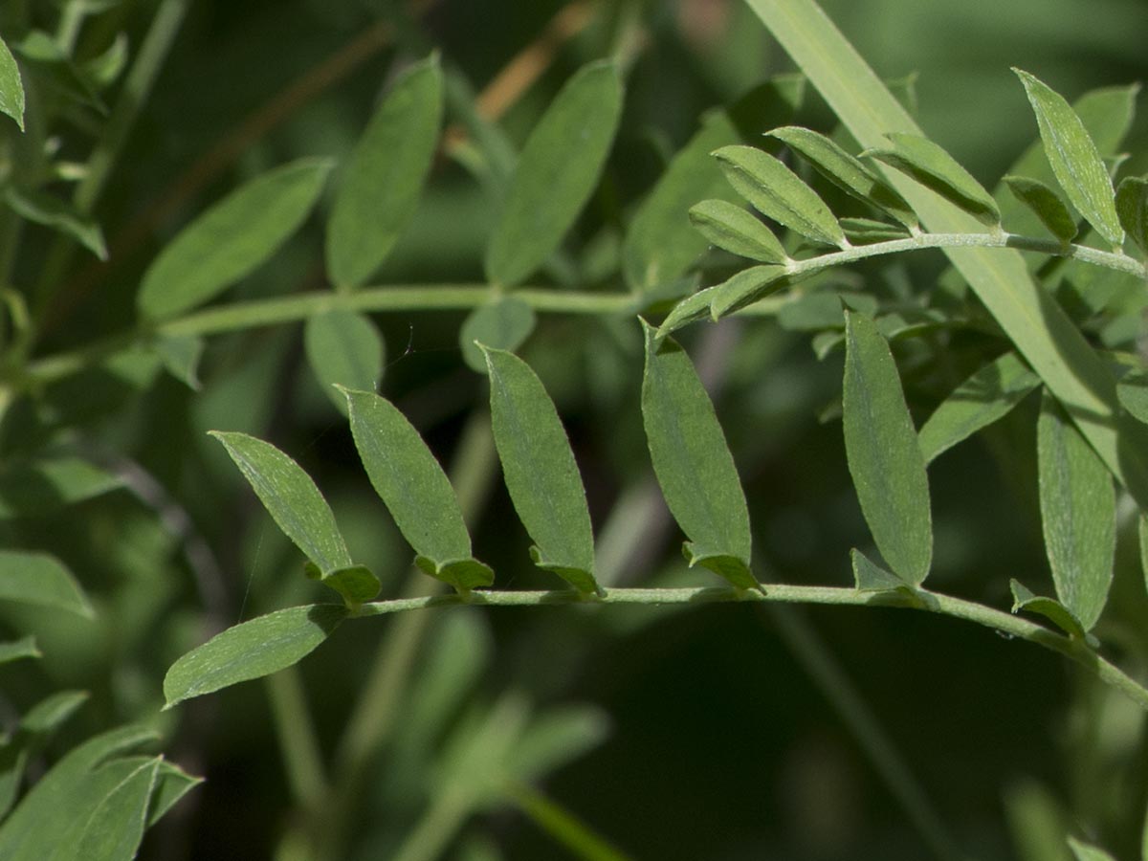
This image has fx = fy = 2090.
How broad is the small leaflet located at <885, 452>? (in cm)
~0.4 cm.
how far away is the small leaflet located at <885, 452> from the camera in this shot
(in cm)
~10.5 cm.
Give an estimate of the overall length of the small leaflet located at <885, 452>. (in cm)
~1.4 cm.
